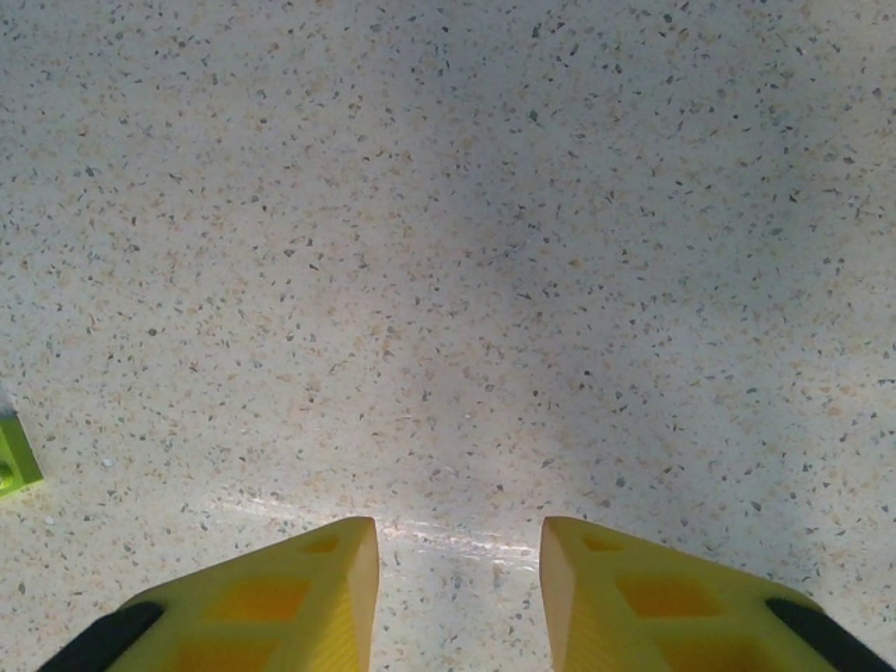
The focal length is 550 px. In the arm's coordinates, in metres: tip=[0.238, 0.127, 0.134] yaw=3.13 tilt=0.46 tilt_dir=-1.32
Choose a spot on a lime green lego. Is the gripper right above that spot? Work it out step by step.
Lime green lego: pixel (20, 469)
Spot straight below the gripper: (497, 423)
Error right in the picture ≈ -0.209 m
Error up in the picture ≈ -0.021 m
Picture right, in the arm's axes = (cos(yaw), sin(yaw)) = (cos(3.13), sin(3.13)) = (-1.000, 0.012)
Picture up, in the arm's axes = (-sin(yaw), cos(yaw)) = (-0.012, -1.000)
Move = error right × picture right + error up × picture up = -0.209 × (-1.000, 0.012) + (-0.021) × (-0.012, -1.000) = (0.209, 0.018) m
New position = tip + move = (0.238, 0.127) + (0.209, 0.018) = (0.447, 0.145) m
Length of the move = √(0.209² + 0.018²) = 0.210 m
Lined up (within 0.02 m)? 0.210 ≥ 0.02, so no
